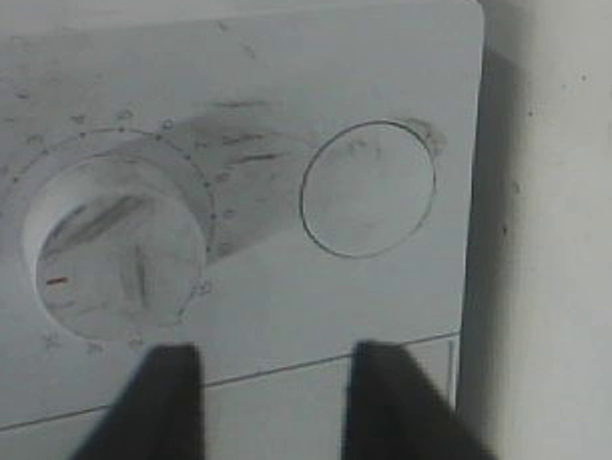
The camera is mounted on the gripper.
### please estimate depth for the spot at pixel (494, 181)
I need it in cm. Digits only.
27.9

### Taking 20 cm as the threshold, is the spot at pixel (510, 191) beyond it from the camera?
yes

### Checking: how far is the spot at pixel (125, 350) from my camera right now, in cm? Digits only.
23.8

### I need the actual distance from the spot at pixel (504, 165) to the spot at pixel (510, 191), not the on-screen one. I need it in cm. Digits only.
0.7

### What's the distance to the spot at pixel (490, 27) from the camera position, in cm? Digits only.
26.8

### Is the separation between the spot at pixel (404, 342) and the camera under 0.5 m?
yes

